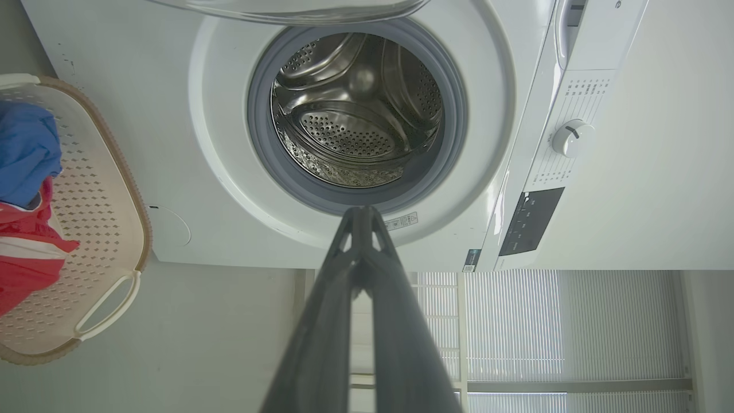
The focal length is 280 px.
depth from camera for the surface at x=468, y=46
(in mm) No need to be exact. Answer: 379mm
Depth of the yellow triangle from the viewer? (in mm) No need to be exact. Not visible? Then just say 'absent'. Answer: absent
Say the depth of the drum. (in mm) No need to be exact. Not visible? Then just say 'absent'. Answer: 837mm
